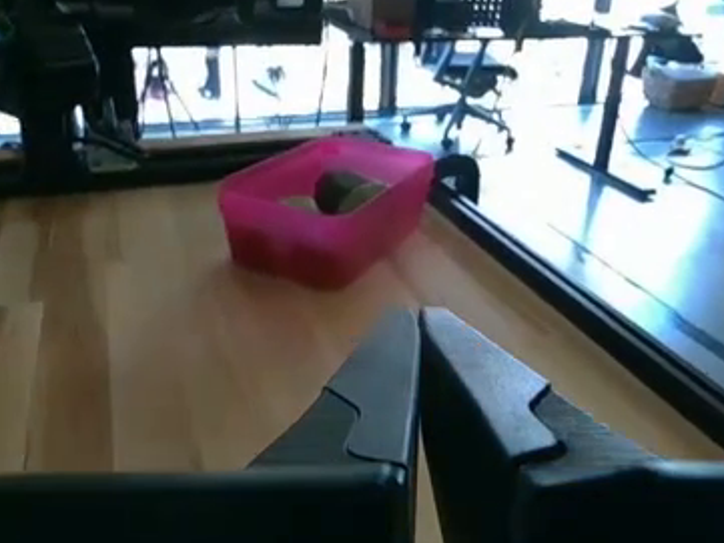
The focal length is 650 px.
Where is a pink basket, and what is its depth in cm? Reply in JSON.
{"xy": [305, 245], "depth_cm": 50.0}
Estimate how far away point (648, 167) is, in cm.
356.0
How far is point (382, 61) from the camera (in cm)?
388.0
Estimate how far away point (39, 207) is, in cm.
63.9
